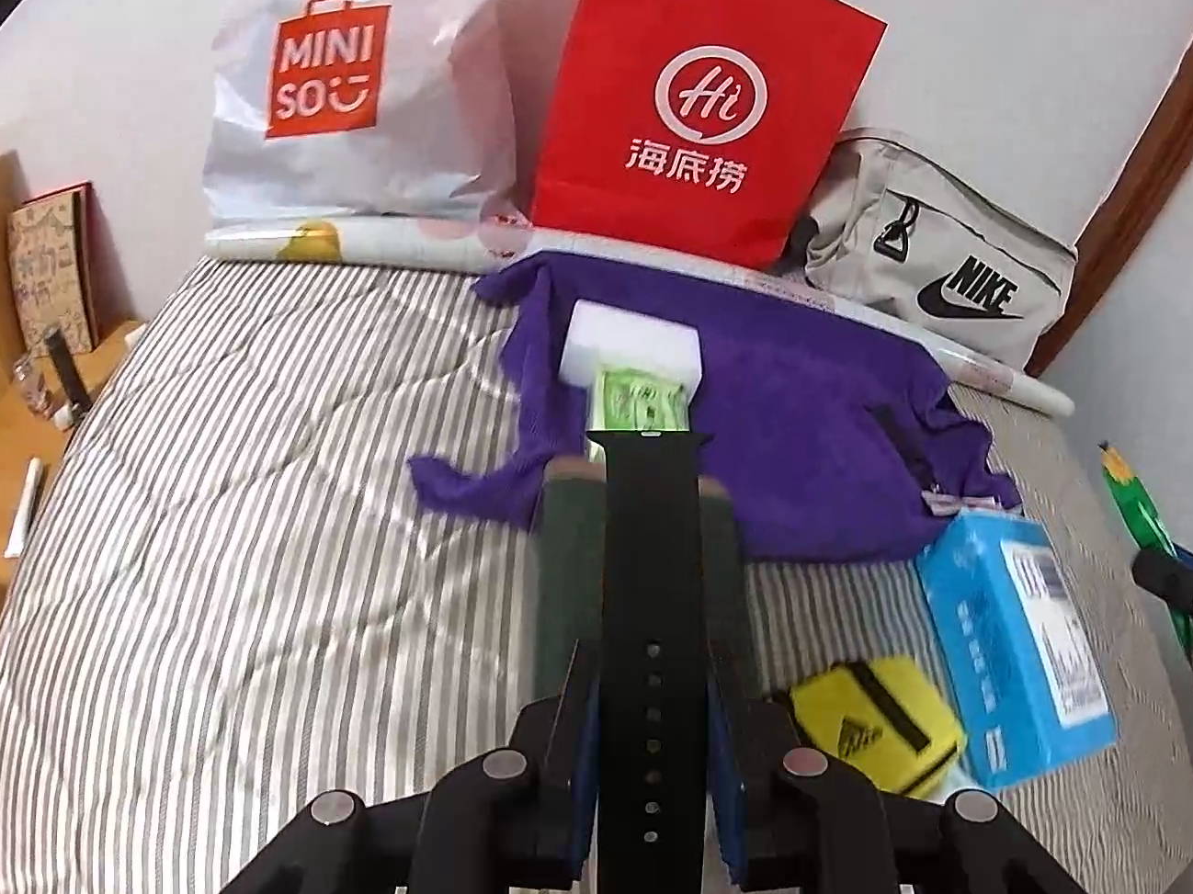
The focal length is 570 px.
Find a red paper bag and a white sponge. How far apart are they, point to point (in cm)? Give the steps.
Red paper bag: at (708, 74), depth ~ 32.2 cm
White sponge: at (606, 336), depth ~ 31.3 cm
Offset in the image plane ~ 23.1 cm
Depth offset = 32.2 - 31.3 = 0.9 cm
Straight-line distance = sqrt(offset in the image plane**2 + depth offset**2) = sqrt(23.1**2 + 0.9**2) = 23.1 cm
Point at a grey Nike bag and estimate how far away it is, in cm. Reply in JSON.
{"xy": [907, 241], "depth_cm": 43.3}
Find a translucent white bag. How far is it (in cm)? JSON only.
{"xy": [361, 74], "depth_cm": 23.8}
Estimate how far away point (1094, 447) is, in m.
0.61
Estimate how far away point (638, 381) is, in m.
0.30
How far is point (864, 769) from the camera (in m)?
0.21
